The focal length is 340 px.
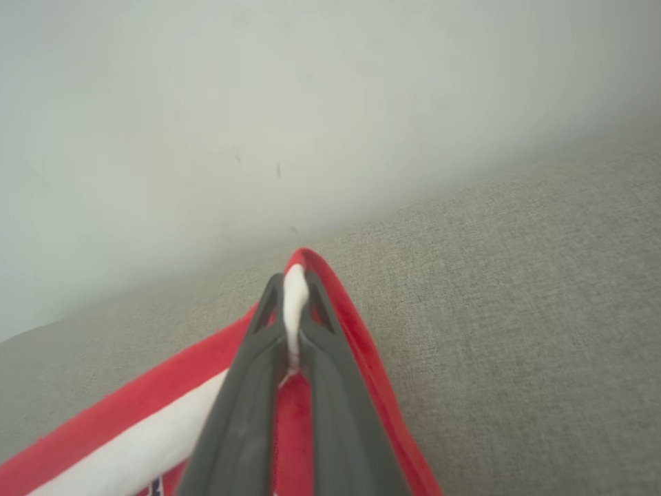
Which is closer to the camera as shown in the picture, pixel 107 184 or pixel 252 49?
pixel 252 49

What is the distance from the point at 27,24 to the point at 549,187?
0.45 m

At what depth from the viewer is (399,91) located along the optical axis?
0.33 meters

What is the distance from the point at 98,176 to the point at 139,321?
7.75 inches

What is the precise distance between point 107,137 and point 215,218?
0.480ft

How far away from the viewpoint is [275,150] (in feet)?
1.21

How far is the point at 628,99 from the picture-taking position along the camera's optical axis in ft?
1.08

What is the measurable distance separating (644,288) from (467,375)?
0.09 meters

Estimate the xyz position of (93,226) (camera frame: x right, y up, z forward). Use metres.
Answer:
(-0.323, 0.031, 0.437)

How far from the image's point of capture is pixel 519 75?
31.8 centimetres

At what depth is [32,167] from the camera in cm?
37.8

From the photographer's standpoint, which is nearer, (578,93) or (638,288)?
(638,288)

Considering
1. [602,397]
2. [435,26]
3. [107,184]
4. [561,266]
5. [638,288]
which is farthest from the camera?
[107,184]

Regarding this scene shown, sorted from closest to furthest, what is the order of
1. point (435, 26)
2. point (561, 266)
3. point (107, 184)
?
point (561, 266)
point (435, 26)
point (107, 184)

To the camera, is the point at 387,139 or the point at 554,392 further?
the point at 387,139

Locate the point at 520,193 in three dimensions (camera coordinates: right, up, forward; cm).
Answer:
(12.2, 3.5, 22.3)

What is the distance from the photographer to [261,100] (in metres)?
0.33

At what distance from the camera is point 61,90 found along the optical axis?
1.056ft

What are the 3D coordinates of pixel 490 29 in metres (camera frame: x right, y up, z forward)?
(0.133, 0.181, 0.294)

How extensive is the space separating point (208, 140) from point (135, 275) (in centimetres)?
27.4

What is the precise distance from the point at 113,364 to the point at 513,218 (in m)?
0.33

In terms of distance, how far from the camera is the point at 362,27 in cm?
29.4

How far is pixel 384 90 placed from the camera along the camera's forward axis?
327 millimetres
